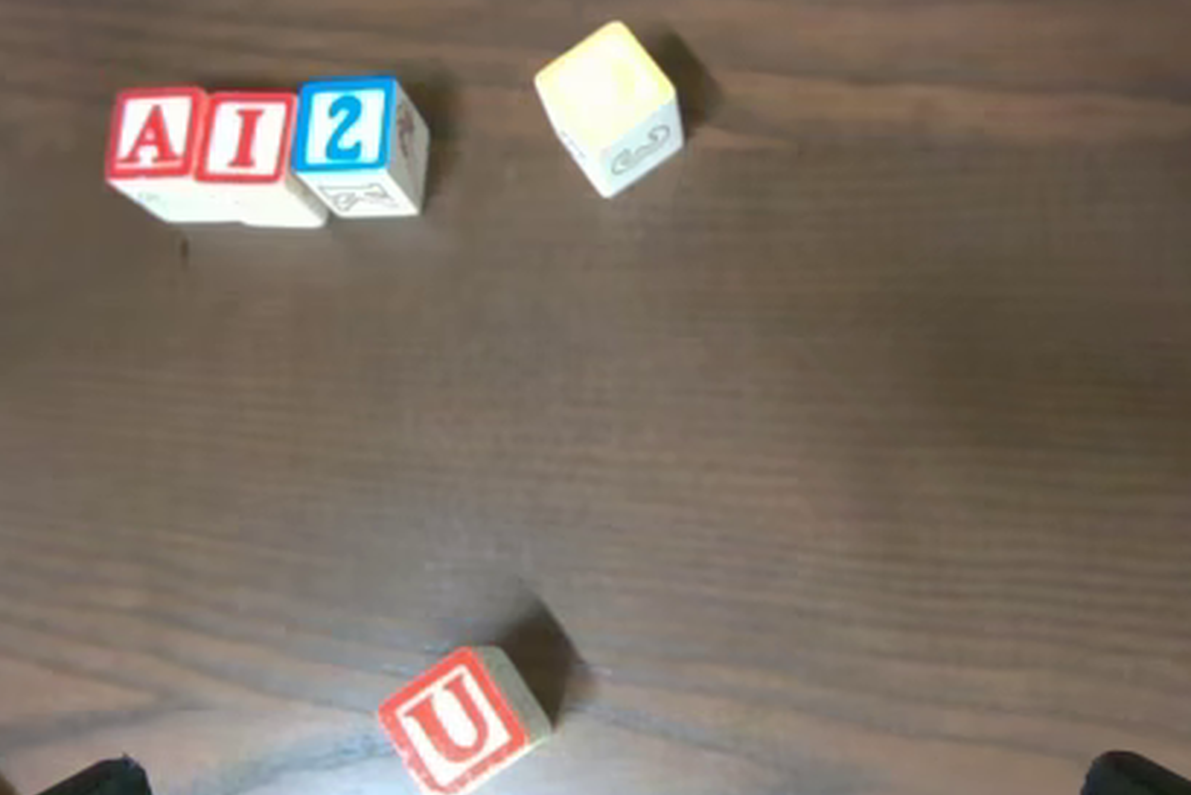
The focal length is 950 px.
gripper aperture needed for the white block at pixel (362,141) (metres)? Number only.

0.039

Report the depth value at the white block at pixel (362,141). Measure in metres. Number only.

0.270

